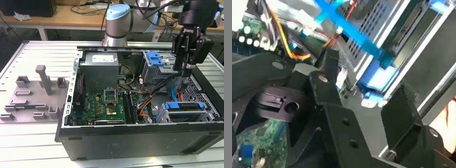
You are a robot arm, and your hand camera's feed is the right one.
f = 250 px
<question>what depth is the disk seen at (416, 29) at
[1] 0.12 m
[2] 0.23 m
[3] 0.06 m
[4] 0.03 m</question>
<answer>2</answer>
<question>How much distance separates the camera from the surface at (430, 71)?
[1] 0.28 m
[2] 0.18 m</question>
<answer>1</answer>
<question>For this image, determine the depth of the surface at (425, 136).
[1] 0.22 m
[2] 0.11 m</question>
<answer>2</answer>
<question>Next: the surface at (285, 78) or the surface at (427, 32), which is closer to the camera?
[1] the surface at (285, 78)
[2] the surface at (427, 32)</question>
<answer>1</answer>
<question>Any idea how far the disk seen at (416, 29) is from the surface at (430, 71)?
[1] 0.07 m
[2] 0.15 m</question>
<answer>1</answer>
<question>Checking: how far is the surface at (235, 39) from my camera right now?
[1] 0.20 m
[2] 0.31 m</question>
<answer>2</answer>
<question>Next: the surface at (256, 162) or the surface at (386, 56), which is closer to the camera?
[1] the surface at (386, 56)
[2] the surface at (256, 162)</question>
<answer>1</answer>
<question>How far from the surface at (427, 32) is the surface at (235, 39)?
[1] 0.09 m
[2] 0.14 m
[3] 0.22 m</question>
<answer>3</answer>
